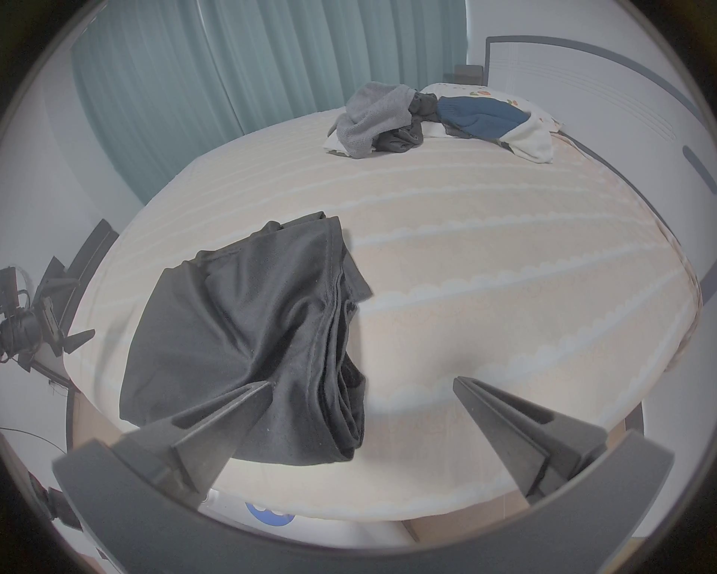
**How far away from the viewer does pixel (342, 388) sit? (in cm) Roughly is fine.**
12

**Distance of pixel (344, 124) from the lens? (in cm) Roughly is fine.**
30

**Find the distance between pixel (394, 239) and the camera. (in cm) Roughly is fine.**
19

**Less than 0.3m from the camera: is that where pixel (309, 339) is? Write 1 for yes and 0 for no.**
1

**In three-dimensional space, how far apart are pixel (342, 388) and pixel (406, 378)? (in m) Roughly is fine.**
0.04

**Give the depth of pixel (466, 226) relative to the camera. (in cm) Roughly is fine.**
19

